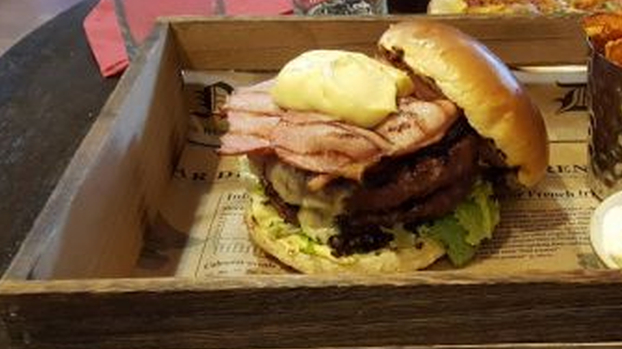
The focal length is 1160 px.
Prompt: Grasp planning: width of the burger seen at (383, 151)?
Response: It measures about 5.3 in.

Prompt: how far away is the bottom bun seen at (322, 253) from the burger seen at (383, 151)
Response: I get 2.2 in.

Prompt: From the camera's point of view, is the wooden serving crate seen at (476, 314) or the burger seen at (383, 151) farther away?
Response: It's the burger.

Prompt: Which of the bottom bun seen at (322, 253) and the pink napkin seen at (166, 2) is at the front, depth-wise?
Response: The bottom bun.

